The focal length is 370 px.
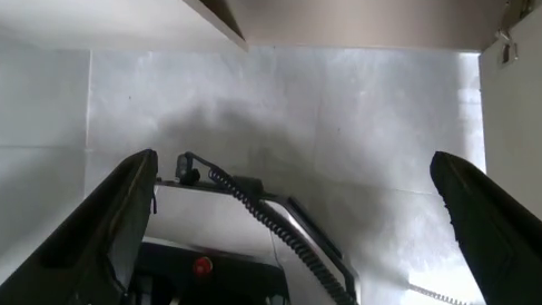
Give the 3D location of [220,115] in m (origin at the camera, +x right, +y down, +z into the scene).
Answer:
(-0.107, -0.079, 0.780)

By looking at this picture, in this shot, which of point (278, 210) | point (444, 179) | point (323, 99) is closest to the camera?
point (444, 179)

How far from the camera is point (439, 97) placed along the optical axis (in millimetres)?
668

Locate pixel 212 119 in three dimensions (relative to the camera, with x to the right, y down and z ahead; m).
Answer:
(-0.127, -0.070, 0.786)

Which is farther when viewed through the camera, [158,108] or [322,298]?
[158,108]

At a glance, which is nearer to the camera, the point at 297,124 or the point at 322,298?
the point at 322,298

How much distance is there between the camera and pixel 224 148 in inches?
30.84

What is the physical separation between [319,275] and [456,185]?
16.24 inches

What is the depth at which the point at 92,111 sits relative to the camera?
862mm

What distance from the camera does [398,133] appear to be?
0.690 metres

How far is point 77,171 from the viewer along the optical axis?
0.879 m

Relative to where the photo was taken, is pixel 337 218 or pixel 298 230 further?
pixel 337 218

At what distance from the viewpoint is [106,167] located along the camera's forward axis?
86.9 centimetres

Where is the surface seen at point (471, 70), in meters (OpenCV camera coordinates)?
(0.359, -0.146, 0.655)

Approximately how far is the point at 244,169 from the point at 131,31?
0.359m

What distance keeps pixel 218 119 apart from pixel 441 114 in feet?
1.439

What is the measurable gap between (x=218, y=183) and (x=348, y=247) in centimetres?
32.9

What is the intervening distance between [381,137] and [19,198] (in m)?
0.751

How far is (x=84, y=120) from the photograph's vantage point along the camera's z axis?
34.54 inches

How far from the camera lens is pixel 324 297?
518 millimetres

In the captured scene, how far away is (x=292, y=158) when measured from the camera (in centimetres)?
74.6

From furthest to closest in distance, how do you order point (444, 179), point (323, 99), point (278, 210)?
1. point (323, 99)
2. point (278, 210)
3. point (444, 179)

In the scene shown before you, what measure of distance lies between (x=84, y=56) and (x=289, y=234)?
2.179 ft
